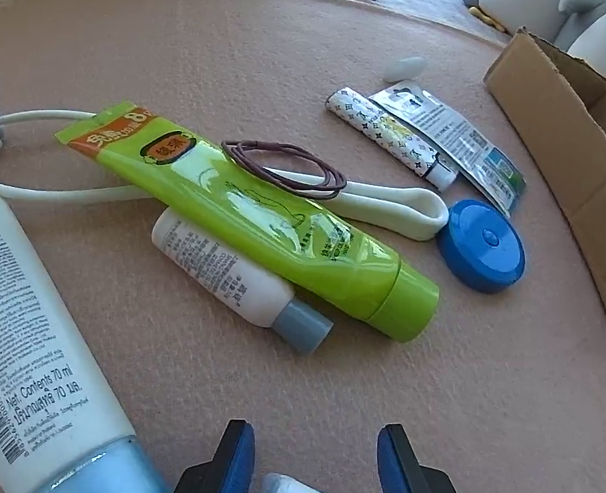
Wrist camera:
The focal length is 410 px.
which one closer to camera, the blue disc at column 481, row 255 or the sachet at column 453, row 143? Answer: The blue disc, I think.
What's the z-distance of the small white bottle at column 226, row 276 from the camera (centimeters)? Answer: 13.5 cm or so.
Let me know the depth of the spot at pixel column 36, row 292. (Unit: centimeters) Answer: Estimated at 10.9 cm.
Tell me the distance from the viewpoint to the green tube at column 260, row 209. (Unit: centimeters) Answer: The green tube at column 260, row 209 sits about 14.7 cm away.
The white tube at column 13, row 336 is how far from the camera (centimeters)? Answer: About 9.5 cm.
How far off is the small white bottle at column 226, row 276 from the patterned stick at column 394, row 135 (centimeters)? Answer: 12.8 cm
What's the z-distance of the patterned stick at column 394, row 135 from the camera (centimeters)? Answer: The depth is 21.3 cm.
